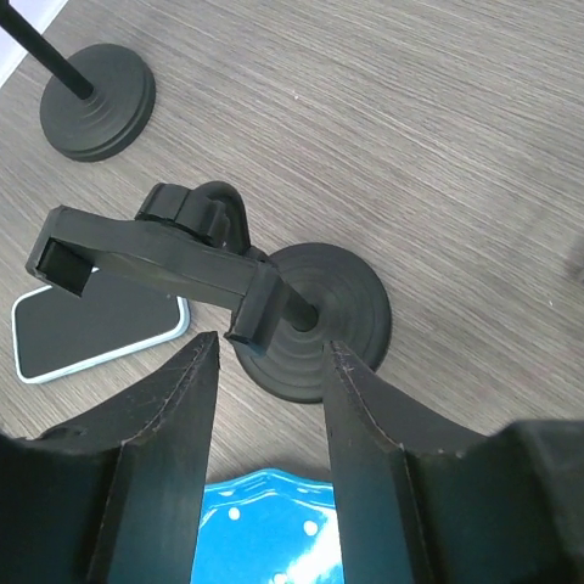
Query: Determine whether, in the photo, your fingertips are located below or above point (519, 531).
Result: above
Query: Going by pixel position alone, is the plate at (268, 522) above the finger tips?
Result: no
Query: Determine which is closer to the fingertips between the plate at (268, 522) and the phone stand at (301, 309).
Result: the phone stand
